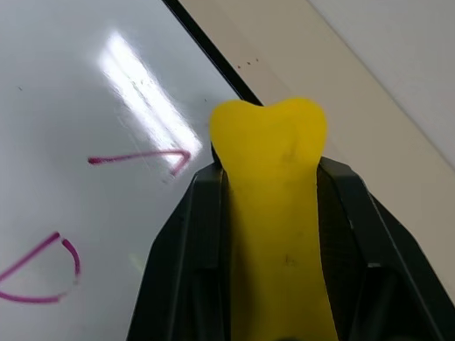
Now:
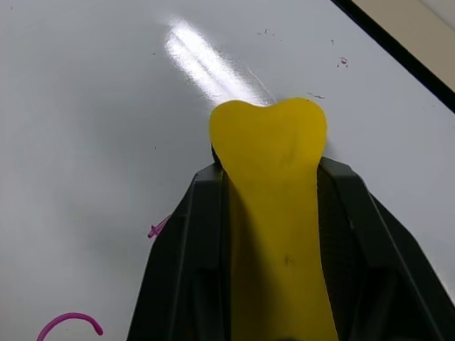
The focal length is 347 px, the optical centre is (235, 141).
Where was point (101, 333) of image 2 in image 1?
out of view
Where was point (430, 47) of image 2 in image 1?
hidden
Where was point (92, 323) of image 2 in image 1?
out of view
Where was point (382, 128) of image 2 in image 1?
hidden
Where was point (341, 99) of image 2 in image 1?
[201, 144]
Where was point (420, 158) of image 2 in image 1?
hidden
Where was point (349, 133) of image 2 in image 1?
hidden
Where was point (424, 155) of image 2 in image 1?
hidden
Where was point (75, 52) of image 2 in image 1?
out of view
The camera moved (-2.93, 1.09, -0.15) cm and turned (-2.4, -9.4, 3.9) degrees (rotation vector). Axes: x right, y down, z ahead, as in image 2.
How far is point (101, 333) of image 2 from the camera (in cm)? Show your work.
In image 1: out of view, so can't triangulate
Depth by eye ≈ 11.4 cm
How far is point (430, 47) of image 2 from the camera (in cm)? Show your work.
In image 1: hidden, so can't triangulate
Depth by eye ≈ 12.2 cm
